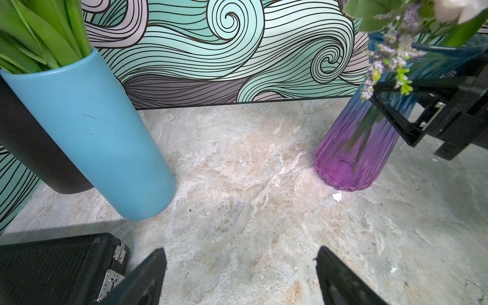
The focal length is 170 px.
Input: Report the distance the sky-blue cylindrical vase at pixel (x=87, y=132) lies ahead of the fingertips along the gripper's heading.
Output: Around 9.7 cm forward.
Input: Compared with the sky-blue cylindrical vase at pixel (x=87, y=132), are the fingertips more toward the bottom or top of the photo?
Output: The fingertips are nearer the bottom of the photo than the sky-blue cylindrical vase at pixel (x=87, y=132).
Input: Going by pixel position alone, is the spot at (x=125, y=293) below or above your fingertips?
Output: The spot at (x=125, y=293) appears below the fingertips in the image.
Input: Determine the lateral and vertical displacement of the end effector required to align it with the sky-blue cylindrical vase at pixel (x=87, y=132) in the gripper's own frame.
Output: Shift 15.0 cm to the left and 3.2 cm up.
